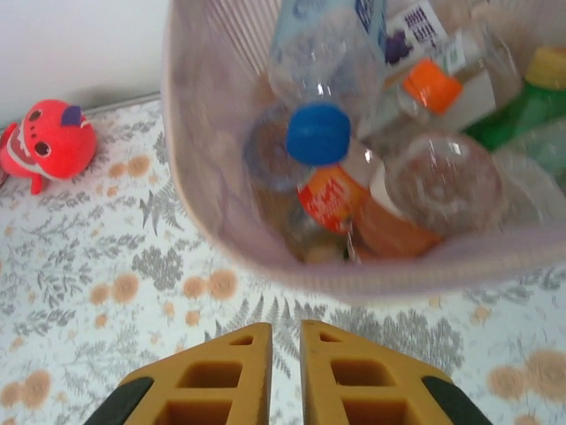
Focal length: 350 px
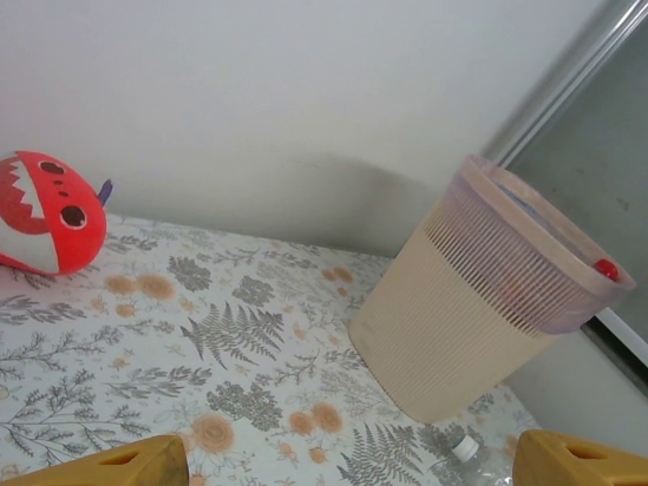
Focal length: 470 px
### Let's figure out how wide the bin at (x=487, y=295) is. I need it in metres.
~0.214 meters.

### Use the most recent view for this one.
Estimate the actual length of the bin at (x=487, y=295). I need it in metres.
~0.373 meters.

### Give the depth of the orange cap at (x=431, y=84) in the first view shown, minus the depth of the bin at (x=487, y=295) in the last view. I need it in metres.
-0.343 meters.

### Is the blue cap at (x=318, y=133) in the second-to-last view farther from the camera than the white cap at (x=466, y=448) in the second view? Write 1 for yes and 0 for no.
0

